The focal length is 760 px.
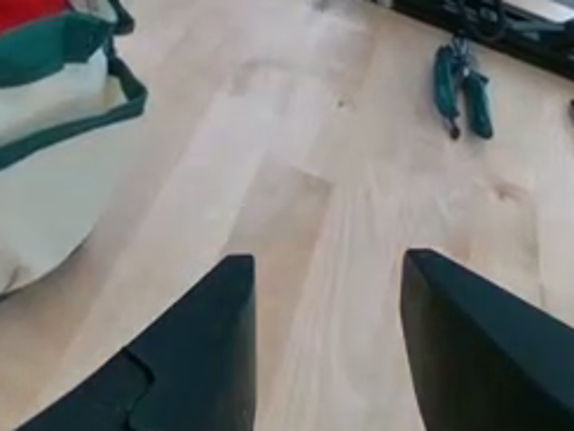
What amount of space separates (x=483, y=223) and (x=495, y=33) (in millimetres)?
265

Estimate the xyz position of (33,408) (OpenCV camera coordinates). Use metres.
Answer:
(-0.106, 0.080, 0.319)

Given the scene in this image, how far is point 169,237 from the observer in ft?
1.35

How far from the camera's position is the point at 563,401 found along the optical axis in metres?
0.07

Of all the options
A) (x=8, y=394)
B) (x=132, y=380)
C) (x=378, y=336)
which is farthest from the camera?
(x=378, y=336)

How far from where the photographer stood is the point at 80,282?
371 mm

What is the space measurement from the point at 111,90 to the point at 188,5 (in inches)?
12.07

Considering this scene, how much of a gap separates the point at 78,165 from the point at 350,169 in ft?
0.77

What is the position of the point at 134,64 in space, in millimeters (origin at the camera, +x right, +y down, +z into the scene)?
(-106, -105, 515)

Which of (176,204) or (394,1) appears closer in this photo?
(176,204)

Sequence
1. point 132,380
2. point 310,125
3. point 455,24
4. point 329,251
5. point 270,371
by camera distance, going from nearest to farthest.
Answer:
point 132,380 < point 270,371 < point 329,251 < point 310,125 < point 455,24

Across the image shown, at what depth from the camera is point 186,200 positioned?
43.6 centimetres

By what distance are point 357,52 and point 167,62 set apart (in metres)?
0.17

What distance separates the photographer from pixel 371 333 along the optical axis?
0.41 metres

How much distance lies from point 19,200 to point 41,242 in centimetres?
3.4

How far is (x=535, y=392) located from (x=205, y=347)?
3.1cm

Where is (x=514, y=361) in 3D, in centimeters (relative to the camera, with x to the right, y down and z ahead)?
(2.1, 1.4, 7.3)

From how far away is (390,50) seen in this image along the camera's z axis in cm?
64.4

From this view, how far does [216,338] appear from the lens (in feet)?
0.26

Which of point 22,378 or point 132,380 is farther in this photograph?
point 22,378

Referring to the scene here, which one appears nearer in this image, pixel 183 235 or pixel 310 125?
pixel 183 235

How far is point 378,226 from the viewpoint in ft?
1.55

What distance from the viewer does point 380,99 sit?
0.58 metres
